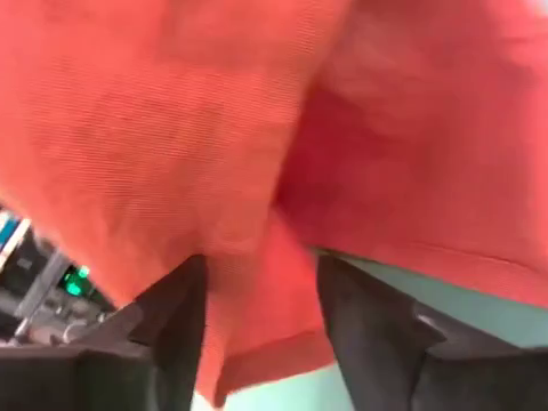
Is the cloth located at (x=128, y=114) left or right of the gripper, and by how much?
A) right by 36 millimetres
B) left by 36 millimetres
B) left by 36 millimetres
Camera frame question: should the TCP go up or down to point at the cloth located at (x=128, y=114)?
A) down
B) up
B) up
